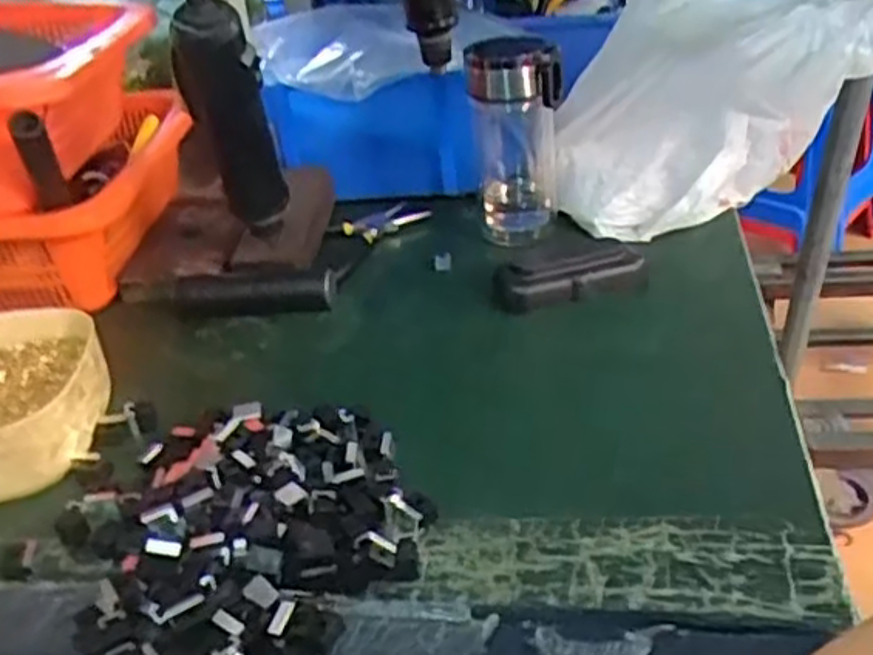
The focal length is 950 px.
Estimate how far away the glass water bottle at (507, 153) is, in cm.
73.7
